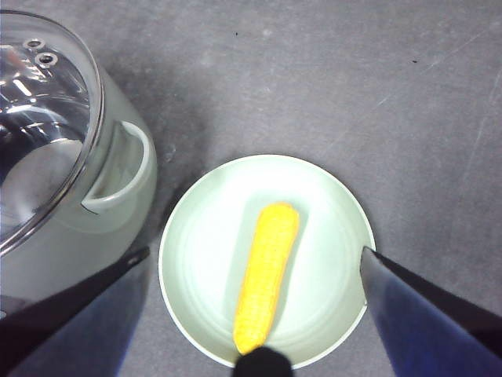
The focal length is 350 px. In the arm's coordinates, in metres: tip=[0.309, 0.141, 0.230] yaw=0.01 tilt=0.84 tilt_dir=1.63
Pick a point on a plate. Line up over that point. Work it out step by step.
Plate: pixel (197, 236)
Going straight down, the gripper lands at: (267, 316)
Gap right in the image ≈ -0.071 m
Gap up in the image ≈ 0.081 m
Image right, in the arm's axes = (cos(yaw), sin(yaw)) = (cos(0.01), sin(0.01)) = (1.000, 0.010)
Image up, in the arm's axes = (-sin(yaw), cos(yaw)) = (-0.010, 1.000)
Move = gap right * image right + gap up * image up = -0.071 * (1.000, 0.010) + 0.081 * (-0.010, 1.000) = (-0.072, 0.080) m
New position = tip + move = (0.309, 0.141) + (-0.072, 0.080) = (0.237, 0.221) m
Length of the move = sqrt((-0.072)^2 + 0.080^2) = 0.108 m
Lined up before moving (within 0.02 m)? 0.108 >= 0.02, so no
